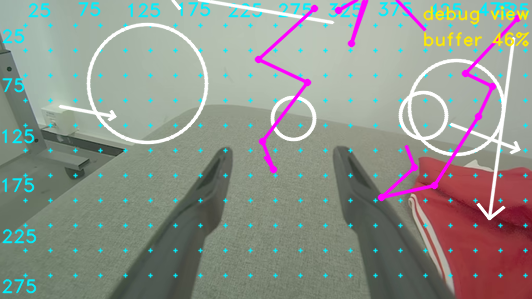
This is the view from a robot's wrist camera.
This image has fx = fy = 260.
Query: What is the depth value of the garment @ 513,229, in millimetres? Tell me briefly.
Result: From where the picture was taken, the garment @ 513,229 is about 239 millimeters away.
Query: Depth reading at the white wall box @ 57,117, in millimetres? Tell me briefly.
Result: The estimated depth of the white wall box @ 57,117 from the camera is 857 millimeters.
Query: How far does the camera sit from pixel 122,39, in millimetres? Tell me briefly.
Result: The distance between the lens and pixel 122,39 is 706 millimeters.
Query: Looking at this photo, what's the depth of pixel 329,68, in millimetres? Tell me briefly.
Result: In this image, the depth of pixel 329,68 is roughly 604 millimeters.
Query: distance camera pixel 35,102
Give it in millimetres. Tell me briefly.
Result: The depth of pixel 35,102 is 901 millimeters.
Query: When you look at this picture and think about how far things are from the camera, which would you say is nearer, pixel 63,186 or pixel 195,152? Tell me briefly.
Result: From the camera's viewpoint, the closer of pixel 63,186 and pixel 195,152 is pixel 195,152.
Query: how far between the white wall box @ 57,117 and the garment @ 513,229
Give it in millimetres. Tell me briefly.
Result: The distance from the white wall box @ 57,117 to the garment @ 513,229 is 1158 millimeters.
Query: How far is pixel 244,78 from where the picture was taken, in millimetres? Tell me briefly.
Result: Pixel 244,78 is at a depth of 669 millimeters.
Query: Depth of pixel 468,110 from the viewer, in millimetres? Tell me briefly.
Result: The camera is separated from pixel 468,110 by 564 millimeters.
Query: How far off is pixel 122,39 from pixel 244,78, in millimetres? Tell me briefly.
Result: distance from pixel 244,78 to pixel 122,39 is roughly 367 millimeters
